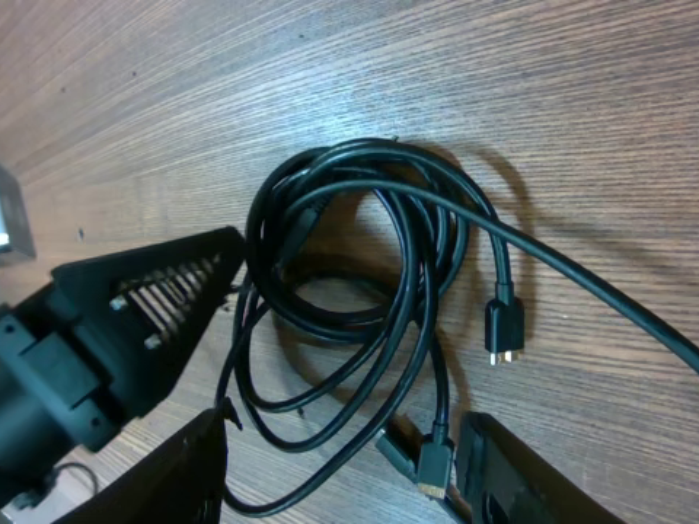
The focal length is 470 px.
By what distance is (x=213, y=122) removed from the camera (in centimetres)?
30.0

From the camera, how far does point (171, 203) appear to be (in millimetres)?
342

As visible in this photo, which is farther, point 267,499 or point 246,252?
point 267,499

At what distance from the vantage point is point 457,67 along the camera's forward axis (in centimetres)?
19.6

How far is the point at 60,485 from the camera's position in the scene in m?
0.59

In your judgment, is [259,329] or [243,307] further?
[259,329]

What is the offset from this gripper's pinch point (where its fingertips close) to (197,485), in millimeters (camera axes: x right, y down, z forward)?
(-25, 2, -18)

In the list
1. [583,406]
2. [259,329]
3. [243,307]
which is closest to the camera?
[583,406]

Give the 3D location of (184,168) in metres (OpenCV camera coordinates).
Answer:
(-0.115, -0.065, 0.326)

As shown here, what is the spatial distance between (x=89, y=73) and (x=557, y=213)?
1.282ft

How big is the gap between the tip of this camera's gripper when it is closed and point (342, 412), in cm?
12.9

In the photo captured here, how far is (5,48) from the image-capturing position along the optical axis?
500 mm

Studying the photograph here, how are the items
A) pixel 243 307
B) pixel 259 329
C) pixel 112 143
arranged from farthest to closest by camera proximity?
pixel 112 143, pixel 259 329, pixel 243 307

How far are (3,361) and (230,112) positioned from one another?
0.599 ft

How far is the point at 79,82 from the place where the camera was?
1.335ft

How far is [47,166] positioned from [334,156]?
401mm

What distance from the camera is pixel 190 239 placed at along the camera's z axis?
21.4cm

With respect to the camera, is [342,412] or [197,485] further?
[342,412]

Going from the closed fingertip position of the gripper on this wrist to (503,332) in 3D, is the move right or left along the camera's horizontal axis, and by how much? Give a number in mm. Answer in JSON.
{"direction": "right", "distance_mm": 61}

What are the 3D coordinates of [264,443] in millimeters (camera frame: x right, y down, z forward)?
(-57, 121, 314)

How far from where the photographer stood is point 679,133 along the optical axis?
0.15m

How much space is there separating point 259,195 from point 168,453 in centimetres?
18.0

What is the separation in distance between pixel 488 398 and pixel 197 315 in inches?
5.30

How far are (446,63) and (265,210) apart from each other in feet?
0.36

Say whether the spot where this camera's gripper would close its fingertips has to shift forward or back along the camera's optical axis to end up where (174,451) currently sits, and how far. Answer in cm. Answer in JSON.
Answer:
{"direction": "back", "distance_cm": 2.2}

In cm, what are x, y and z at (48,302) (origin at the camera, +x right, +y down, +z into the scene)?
(-11.6, 1.5, 18.1)

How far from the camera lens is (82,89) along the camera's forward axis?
0.41 m
